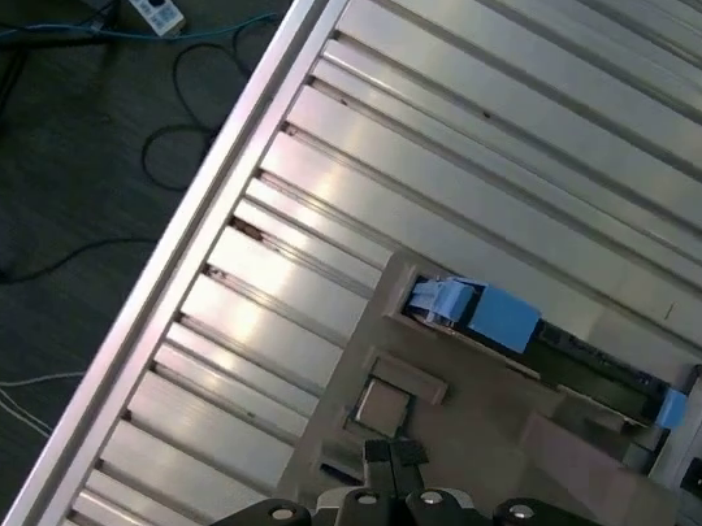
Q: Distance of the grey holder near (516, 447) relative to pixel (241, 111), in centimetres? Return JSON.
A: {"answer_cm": 31.8}
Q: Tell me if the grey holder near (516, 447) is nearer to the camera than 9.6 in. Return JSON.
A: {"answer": false}
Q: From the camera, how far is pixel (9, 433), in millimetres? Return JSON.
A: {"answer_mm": 1193}
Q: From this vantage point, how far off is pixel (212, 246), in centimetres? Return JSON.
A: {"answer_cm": 38.2}
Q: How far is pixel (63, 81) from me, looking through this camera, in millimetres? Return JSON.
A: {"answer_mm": 1222}
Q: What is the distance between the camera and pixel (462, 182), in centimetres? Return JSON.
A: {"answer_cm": 38.5}
